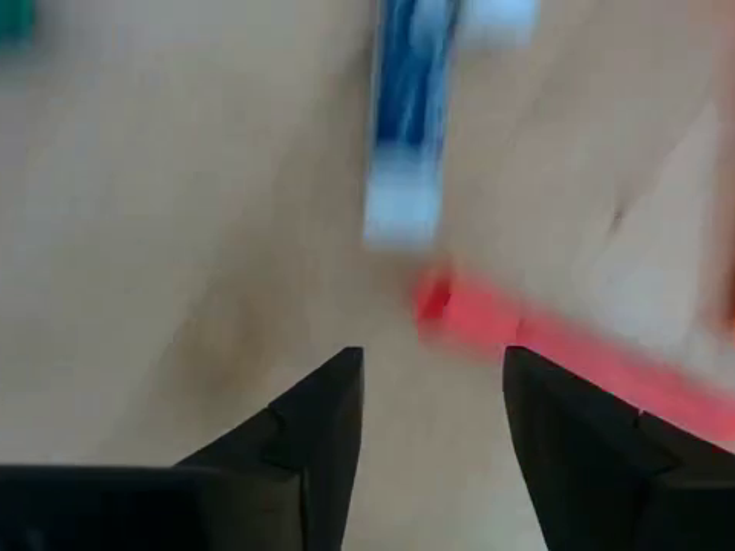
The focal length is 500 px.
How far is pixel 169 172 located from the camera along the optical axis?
0.12 metres

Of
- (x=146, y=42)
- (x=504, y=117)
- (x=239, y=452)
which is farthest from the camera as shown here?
(x=504, y=117)

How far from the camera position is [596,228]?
0.14 metres

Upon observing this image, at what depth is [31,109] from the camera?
107 millimetres

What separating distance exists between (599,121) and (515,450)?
99mm

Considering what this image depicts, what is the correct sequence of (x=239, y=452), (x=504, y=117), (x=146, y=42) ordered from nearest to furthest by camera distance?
(x=239, y=452)
(x=146, y=42)
(x=504, y=117)

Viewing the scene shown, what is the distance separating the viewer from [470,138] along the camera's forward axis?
0.426ft

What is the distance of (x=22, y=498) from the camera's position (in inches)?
1.38

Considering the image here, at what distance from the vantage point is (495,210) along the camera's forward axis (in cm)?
13.6

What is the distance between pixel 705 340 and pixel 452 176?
0.356 ft

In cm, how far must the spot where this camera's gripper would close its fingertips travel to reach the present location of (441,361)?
3.6

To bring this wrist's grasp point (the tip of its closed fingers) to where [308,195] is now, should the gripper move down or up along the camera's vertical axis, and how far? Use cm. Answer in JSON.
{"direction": "up", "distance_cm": 4.0}

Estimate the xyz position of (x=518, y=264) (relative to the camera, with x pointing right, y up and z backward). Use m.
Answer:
(0.043, 0.003, -0.141)

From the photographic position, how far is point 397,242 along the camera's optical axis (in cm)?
13.2

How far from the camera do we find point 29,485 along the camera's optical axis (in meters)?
0.04

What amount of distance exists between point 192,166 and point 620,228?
0.12 meters

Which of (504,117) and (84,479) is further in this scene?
(504,117)

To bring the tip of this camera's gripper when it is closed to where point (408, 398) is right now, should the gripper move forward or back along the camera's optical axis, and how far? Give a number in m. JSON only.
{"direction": "forward", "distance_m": 0.034}

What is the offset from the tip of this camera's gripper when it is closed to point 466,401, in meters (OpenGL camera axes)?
(0.018, -0.018, -0.039)

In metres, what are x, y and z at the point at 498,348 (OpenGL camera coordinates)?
(0.039, -0.022, -0.146)

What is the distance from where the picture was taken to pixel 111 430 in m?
0.13

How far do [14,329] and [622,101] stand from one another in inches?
6.57

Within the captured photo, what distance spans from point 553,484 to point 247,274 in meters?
0.09

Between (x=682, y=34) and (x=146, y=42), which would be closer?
(x=146, y=42)

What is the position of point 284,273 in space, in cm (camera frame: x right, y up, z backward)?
(-2.1, 0.1, -12.7)

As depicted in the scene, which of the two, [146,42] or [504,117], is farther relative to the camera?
[504,117]
